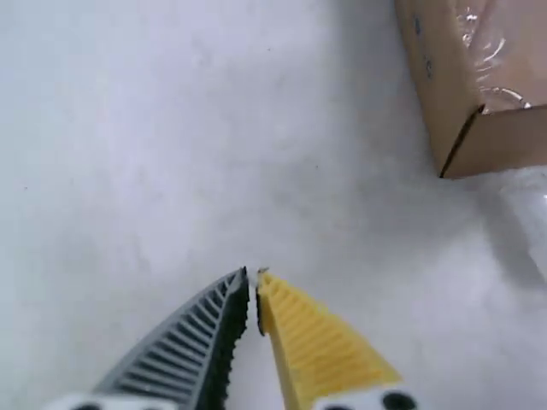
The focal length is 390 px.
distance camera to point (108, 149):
19.8 cm
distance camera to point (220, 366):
9.4 cm
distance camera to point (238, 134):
19.0 cm
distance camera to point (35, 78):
22.0 cm
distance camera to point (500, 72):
17.9 cm
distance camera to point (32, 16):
23.9 cm
